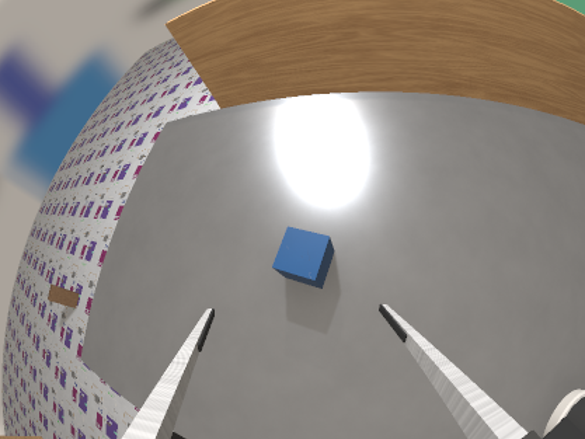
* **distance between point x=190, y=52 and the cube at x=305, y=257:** 64.1 cm
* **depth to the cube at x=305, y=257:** 22.8 cm
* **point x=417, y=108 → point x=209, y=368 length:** 45.5 cm
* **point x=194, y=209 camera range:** 35.1 cm
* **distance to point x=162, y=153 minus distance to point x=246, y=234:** 14.1 cm
